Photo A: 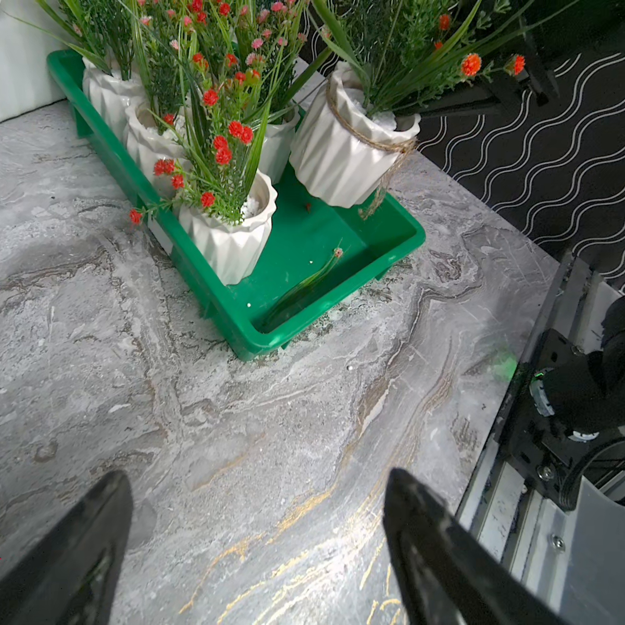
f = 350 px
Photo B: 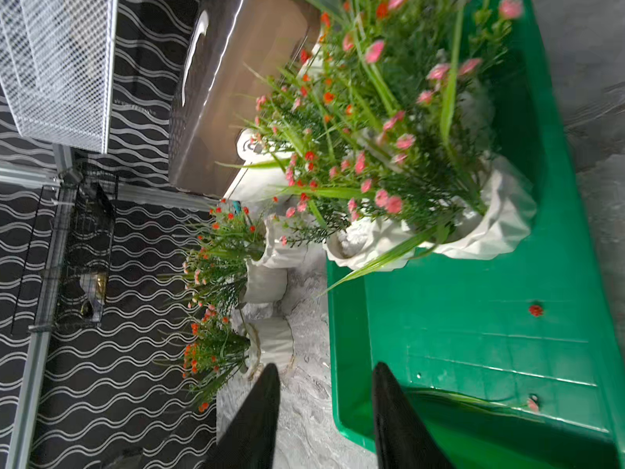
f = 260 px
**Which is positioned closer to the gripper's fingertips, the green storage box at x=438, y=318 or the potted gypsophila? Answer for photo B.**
The potted gypsophila.

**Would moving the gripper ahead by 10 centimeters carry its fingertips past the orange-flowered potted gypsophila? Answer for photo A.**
No.

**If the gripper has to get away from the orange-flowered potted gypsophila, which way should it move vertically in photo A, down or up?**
Down.

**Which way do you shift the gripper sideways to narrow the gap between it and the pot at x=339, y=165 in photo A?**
Right.

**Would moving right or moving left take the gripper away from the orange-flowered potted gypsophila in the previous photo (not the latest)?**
Left.

